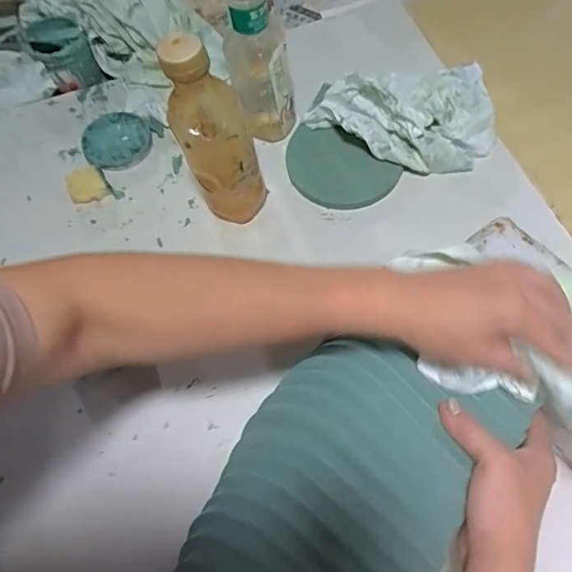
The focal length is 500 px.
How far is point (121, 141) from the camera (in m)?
0.623
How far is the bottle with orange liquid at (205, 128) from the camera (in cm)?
48.8
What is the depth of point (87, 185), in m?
0.578
